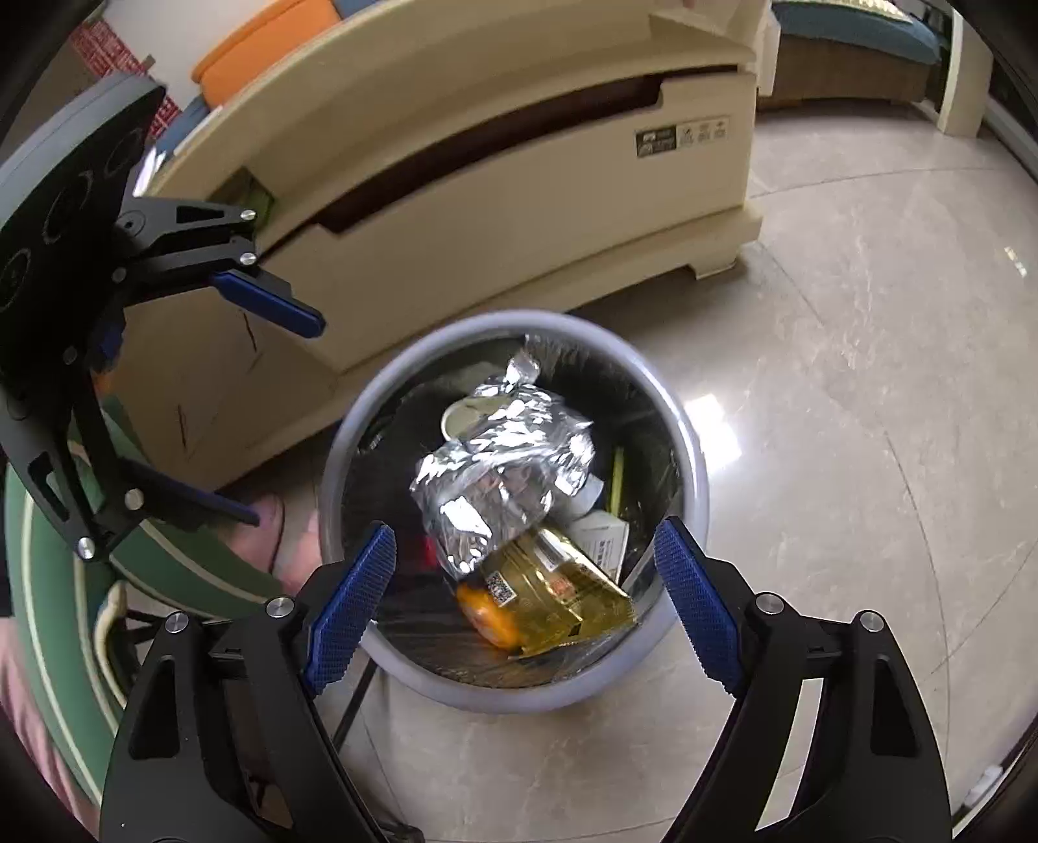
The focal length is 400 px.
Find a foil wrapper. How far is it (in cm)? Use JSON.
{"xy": [492, 484], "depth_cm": 21.9}
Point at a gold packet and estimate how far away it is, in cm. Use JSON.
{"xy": [549, 595], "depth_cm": 21.7}
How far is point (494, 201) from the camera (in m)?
0.322
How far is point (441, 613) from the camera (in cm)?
27.6
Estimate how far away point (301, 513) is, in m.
0.543
